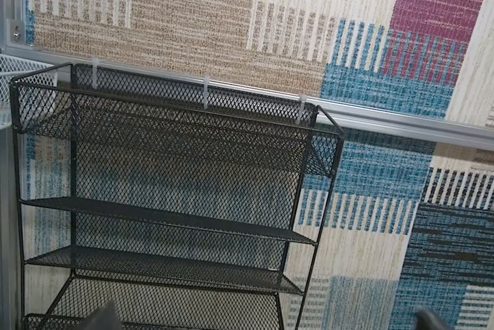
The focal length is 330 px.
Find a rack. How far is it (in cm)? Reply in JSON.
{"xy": [187, 166], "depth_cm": 49.5}
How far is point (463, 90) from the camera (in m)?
0.52
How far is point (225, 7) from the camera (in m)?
0.45
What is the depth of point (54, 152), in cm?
45.4
